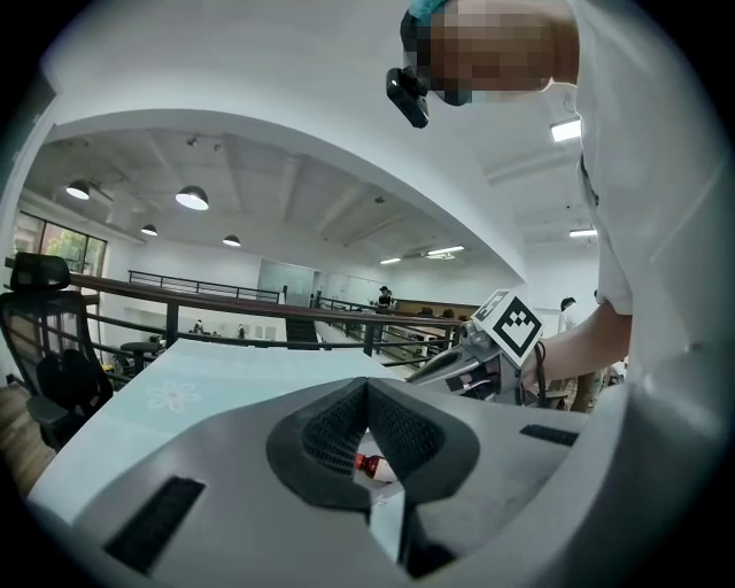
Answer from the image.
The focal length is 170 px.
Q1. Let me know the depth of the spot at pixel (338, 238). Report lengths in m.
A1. Estimated at 6.18 m.

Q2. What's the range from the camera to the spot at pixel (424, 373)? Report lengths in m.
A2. About 0.22 m.

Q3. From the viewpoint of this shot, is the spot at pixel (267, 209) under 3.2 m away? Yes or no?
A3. no

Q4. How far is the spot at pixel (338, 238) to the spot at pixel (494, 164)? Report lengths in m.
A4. The distance is about 5.17 m.

